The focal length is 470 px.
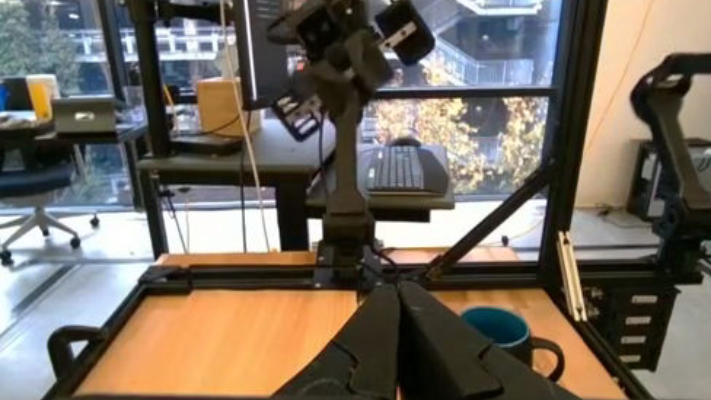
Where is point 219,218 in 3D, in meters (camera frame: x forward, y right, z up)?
(3.133, -0.906, -0.129)

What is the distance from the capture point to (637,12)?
121.16 inches

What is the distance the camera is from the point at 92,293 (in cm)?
246.3

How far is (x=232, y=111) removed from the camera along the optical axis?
49.42 inches

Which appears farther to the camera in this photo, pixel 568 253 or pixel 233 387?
pixel 568 253

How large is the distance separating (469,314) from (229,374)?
0.332 m

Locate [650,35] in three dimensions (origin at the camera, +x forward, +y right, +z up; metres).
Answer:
(3.139, 1.944, 1.082)

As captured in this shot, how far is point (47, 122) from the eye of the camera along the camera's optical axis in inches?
73.65

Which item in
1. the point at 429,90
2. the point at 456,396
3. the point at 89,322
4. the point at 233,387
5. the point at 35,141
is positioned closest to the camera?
the point at 456,396

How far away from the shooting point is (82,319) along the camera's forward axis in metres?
2.221

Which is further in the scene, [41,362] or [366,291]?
[41,362]

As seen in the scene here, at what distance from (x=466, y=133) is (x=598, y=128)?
36.17 inches

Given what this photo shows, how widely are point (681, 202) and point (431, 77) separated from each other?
2828mm

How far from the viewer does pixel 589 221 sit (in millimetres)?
3416

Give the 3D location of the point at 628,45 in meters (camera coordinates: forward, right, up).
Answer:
(3.157, 1.811, 1.021)

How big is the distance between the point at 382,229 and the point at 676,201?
1.953 feet

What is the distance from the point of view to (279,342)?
2.288 feet

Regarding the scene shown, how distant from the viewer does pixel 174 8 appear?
1.148 meters

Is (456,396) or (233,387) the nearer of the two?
(456,396)

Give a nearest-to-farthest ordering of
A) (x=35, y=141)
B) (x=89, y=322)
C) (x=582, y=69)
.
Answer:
1. (x=582, y=69)
2. (x=35, y=141)
3. (x=89, y=322)

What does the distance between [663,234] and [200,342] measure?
2.757ft

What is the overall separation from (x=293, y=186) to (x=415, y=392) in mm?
1075

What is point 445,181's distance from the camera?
4.032ft
